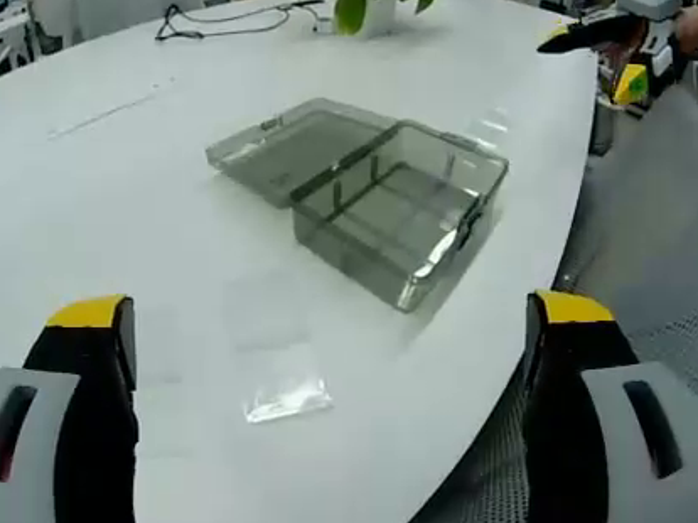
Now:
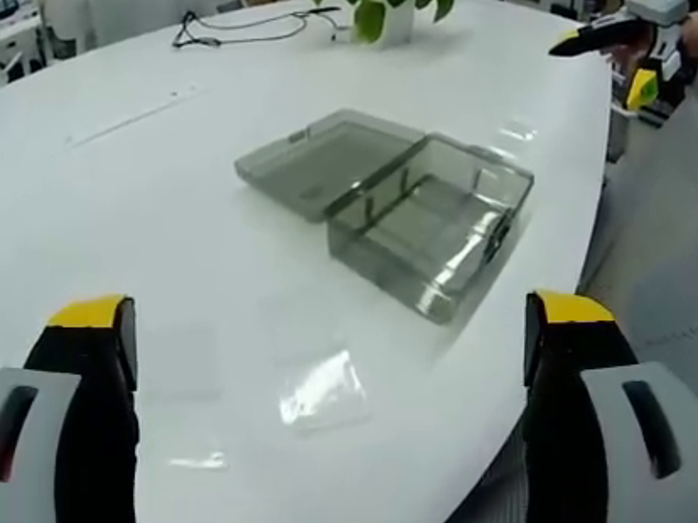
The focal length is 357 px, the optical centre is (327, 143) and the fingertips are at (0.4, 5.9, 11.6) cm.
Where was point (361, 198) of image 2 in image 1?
[329, 183]
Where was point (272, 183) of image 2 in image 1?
[242, 170]
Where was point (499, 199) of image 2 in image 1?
[475, 188]
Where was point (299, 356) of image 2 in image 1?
[263, 344]
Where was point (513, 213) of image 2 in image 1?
[485, 199]
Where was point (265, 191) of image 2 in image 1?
[235, 178]
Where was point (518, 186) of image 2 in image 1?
[492, 173]
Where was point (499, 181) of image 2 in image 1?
[477, 170]
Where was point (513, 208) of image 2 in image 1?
[485, 194]
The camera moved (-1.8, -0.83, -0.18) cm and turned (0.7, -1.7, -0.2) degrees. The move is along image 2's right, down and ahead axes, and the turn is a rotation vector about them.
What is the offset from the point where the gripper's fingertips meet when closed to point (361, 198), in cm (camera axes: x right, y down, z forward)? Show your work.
In image 1: (329, 183)
Lens distortion: small
Without the rotation = (329, 183) rotated by (-0.7, 1.7, 0.2) degrees = (339, 187)
Parallax in x = 339 - 361 = -22 px
Pixels from centre = 339 - 327 = 12 px
Depth = (focal length × move right - pixels from centre × move ahead) / parallax = (357 × (-1.8) - 12 × (-0.18)) / (-22) = (-642.6 - (-2.16)) / (-22) = -640.44 / (-22) = 29.1 cm
Right of the camera = (x - centre x) × depth / focal length = (361 - 327) × 29.1 / 357 = 2.8 cm
Down from the camera = (y - centre y) × depth / focal length = (198 - 143) × 29.1 / 357 = 4.5 cm
From the fingertips = (right, down, depth) - fingertips = (2.8, 4.5, 29.1) - (0.4, 5.9, 11.6) = (2.4, -1.4, 17.5) cm
Between the fingers? no
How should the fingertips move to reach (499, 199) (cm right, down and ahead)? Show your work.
In image 1: (475, 188)
Lens distortion: too large to triangulate
Depth ≈ 31.9 cm
Right of the camera ≈ 17.0 cm
Down from the camera ≈ 5.6 cm
From the fingertips = (right, down, depth) - fingertips = (17.0, 5.6, 31.9) - (0.4, 5.9, 11.6) = (16.6, -0.3, 20.3) cm
Between the fingers? no
